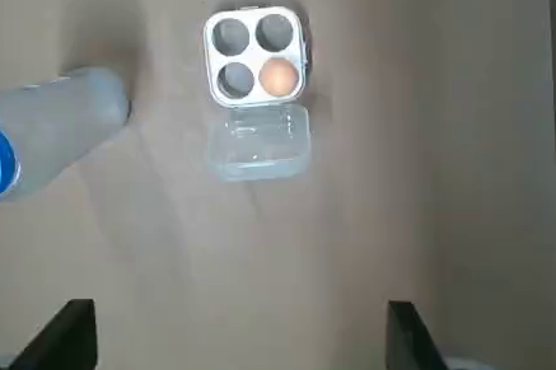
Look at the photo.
If a label said the brown egg at <278, 74> is shorter than the bottle at <6, 141>, would the label be inaccurate?
no
Suppose the camera were aimed squarely at the brown egg at <278, 74>. Which way, left or right, should it pan to center the bottle at <6, 141>?
left
To slide the bottle at <6, 141> to the horizontal centre of the photo, which way should it move, left or right?
right
Which would you need a smaller bag to carry, the brown egg at <278, 74> or the small egg box at <244, 38>?
the brown egg
